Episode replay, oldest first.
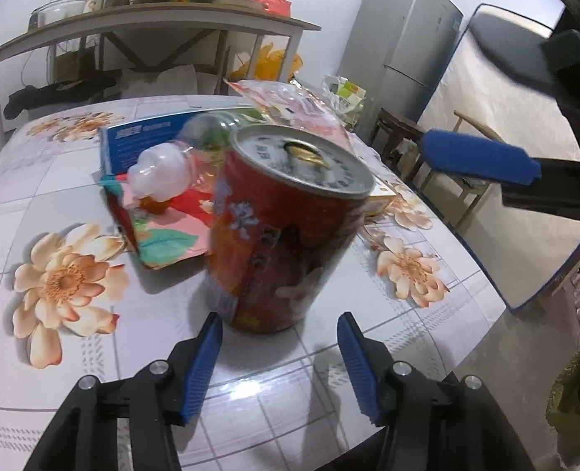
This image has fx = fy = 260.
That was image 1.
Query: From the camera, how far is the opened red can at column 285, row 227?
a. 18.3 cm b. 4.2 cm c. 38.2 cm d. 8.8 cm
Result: d.
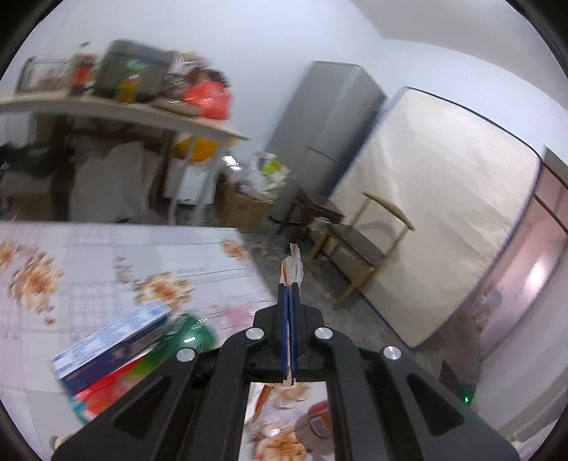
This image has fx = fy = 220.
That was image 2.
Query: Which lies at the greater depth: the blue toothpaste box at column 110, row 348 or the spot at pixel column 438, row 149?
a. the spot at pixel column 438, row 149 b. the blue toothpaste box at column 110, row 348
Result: a.
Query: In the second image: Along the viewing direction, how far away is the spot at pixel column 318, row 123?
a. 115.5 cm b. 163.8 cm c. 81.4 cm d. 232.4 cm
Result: b.
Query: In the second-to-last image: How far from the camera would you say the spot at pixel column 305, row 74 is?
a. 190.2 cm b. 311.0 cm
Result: a.
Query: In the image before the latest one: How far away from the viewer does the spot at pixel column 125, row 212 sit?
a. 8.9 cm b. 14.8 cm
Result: b.
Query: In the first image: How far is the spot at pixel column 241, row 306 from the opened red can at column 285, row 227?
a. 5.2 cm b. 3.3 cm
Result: a.
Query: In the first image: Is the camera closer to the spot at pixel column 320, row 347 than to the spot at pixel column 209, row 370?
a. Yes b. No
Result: b.
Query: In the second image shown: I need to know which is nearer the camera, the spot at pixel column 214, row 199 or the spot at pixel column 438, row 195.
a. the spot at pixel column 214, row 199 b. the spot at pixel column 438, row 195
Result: b.
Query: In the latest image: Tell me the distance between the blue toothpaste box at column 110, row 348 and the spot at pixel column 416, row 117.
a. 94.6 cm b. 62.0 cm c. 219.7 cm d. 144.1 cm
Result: c.
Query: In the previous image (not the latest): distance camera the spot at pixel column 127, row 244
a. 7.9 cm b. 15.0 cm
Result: b.
